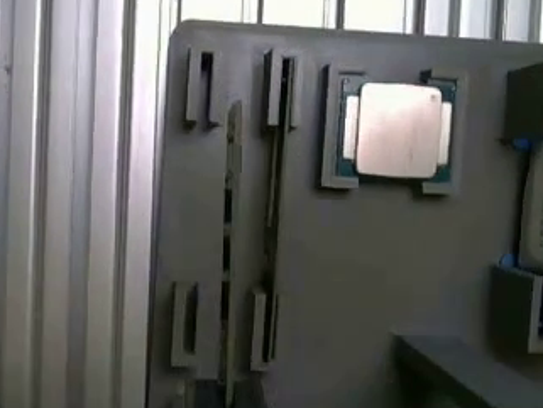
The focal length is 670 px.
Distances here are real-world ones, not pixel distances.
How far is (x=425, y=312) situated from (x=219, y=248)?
0.105m

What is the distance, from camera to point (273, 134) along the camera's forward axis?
1.037 feet

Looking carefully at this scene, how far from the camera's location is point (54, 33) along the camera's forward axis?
309 mm

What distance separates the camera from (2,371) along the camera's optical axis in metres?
0.309

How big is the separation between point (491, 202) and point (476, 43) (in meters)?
0.076

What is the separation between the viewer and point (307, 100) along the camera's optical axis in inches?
12.65

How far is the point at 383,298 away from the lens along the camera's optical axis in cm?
33.1

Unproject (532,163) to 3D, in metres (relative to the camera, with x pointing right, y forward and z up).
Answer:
(0.119, 0.329, 0.019)

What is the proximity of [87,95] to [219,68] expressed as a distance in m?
0.070

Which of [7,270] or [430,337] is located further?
[430,337]

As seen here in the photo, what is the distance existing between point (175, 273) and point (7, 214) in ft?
0.283

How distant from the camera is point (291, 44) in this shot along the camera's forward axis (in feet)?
1.050

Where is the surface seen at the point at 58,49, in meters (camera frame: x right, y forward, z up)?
(-0.102, 0.310, 0.074)

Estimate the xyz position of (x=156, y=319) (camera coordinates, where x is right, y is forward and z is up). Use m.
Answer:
(-0.056, 0.319, -0.056)

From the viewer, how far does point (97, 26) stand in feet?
1.027

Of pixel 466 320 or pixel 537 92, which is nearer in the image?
pixel 537 92

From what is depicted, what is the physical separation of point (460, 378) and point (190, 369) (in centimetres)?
12.4

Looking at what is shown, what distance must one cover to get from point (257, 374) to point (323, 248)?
0.068 metres

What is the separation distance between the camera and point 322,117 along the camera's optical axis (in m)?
0.322

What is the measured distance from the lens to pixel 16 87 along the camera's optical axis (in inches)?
12.08
